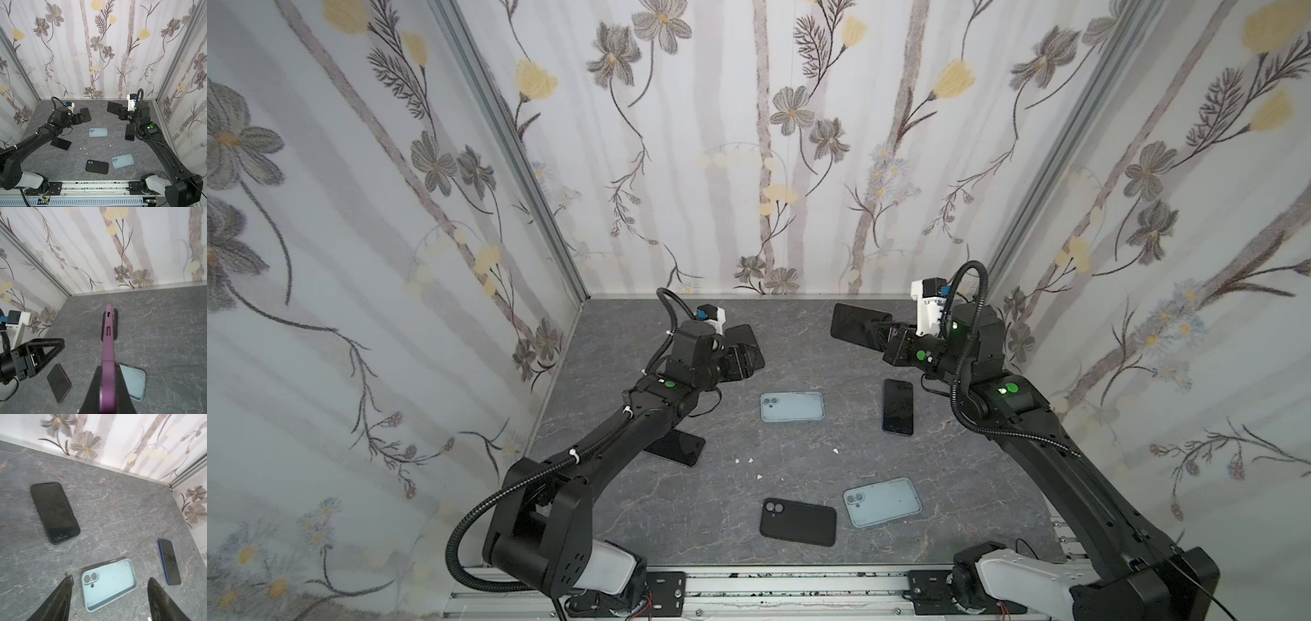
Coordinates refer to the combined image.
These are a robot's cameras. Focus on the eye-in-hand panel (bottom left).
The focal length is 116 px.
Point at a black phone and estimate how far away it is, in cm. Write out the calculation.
Position in the image: (55, 512)
Edge pixels: (43, 483), (67, 540)
Apparent size = √((67 − 43)² + (540 − 483)²) = 62 px
Physical size ≈ 15.2 cm
Distance from the camera = focal length × physical size ÷ apparent size = 116 × 15.2 ÷ 62 = 28.4 cm
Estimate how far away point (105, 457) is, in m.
0.474
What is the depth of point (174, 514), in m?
0.592
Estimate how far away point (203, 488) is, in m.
0.629
